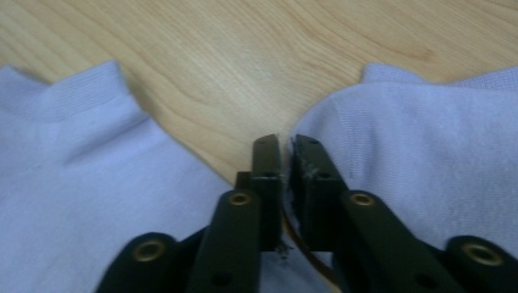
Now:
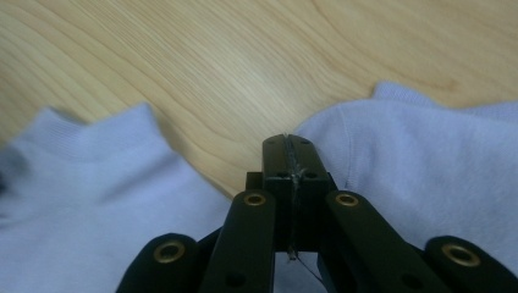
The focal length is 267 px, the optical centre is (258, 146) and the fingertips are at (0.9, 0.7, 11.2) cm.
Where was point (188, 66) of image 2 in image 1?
[163, 30]
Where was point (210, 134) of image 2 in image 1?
[183, 98]
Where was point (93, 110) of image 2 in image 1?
[59, 72]
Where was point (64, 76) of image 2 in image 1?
[28, 36]
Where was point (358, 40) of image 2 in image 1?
[337, 10]
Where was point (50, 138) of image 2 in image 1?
[10, 98]
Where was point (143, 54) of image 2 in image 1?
[115, 17]
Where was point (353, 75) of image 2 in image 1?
[332, 43]
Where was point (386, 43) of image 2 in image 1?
[365, 13]
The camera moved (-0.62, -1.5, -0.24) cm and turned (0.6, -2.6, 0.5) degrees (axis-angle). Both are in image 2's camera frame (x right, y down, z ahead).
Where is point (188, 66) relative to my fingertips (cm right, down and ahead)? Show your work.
In image 1: (163, 30)
Lens distortion: small
Without the rotation = (163, 30) rotated by (-0.6, 2.6, -0.5) degrees = (176, 36)
Disparity in y = 36 − 66 = -30 px
Pixels from centre = 36 − 146 = -110 px
Depth = (focal length × move down − pixels from centre × move ahead) ÷ disparity = (267 × (-1.5) − (-110) × (-0.24)) ÷ (-30) = (-400.5 − 26.4) ÷ (-30) = -426.9 ÷ (-30) = 14.2 cm
Right of the camera = (x − centre x) × depth ÷ focal length = (188 − 258) × 14.2 ÷ 267 = -3.7 cm
Down from the camera = (y − centre y) × depth ÷ focal length = (66 − 146) × 14.2 ÷ 267 = -4.3 cm
From the fingertips = (right, down, depth) − fingertips = (-3.7, -4.3, 14.2) − (0.9, 0.7, 11.2) = (-4.6, -5.0, 3.0) cm
Between the fingers? no
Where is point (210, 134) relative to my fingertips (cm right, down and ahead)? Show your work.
In image 1: (183, 98)
Lens distortion: small
Without the rotation = (183, 98) rotated by (-0.6, 2.6, -0.5) degrees = (196, 102)
Disparity in y = 102 − 134 = -32 px
Pixels from centre = 102 − 146 = -44 px
Depth = (focal length × move down − pixels from centre × move ahead) ÷ disparity = (267 × (-1.5) − (-44) × (-0.24)) ÷ (-32) = (-400.5 − 10.56) ÷ (-32) = -411.06 ÷ (-32) = 12.8 cm
Right of the camera = (x − centre x) × depth ÷ focal length = (210 − 258) × 12.8 ÷ 267 = -2.3 cm
Down from the camera = (y − centre y) × depth ÷ focal length = (134 − 146) × 12.8 ÷ 267 = -0.6 cm
From the fingertips = (right, down, depth) − fingertips = (-2.3, -0.6, 12.8) − (0.9, 0.7, 11.2) = (-3.2, -1.3, 1.6) cm
Between the fingers? no
